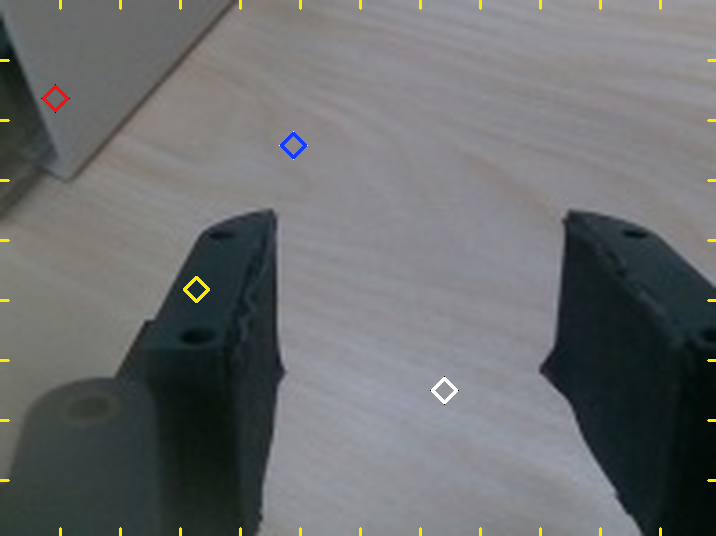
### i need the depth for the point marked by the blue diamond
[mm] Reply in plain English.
It's roughly 201 millimeters from the lens.

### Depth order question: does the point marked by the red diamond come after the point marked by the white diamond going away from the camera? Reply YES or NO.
YES

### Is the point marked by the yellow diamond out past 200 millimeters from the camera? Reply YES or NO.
NO

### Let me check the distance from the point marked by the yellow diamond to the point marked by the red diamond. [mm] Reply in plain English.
It comes to 129 millimeters.

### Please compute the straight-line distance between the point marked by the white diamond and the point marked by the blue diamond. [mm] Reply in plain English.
Looks like 77 millimeters.

